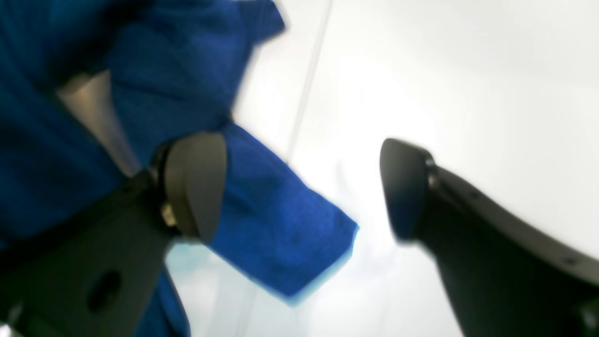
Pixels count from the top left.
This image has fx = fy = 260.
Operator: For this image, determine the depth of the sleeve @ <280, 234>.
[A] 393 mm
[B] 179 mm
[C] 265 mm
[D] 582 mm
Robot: B
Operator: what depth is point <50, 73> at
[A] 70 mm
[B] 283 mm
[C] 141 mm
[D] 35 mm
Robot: C
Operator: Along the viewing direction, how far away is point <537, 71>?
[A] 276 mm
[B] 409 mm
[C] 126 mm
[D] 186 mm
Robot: D
